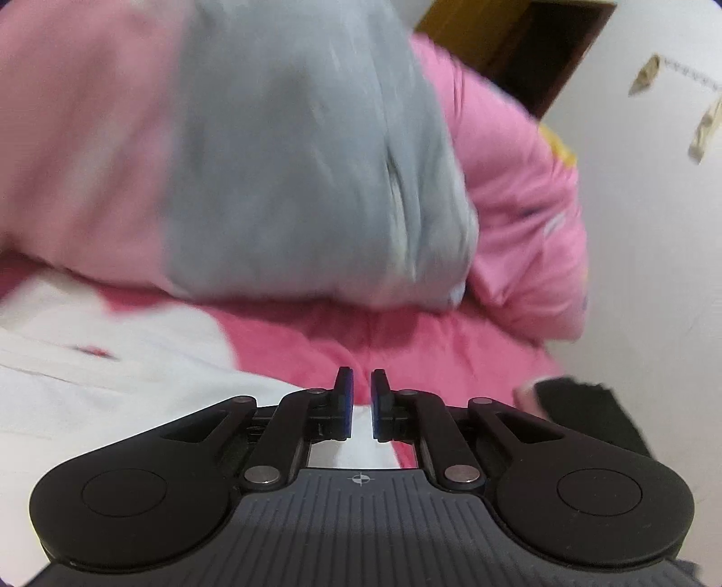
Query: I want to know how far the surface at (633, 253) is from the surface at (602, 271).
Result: roughly 14.5 centimetres
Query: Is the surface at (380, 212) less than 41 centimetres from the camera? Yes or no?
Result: yes
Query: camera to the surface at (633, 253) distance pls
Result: roughly 89.1 centimetres
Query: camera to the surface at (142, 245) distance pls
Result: roughly 17.9 centimetres
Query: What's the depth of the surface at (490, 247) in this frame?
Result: roughly 41.7 centimetres
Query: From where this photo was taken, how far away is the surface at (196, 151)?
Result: roughly 16.8 centimetres
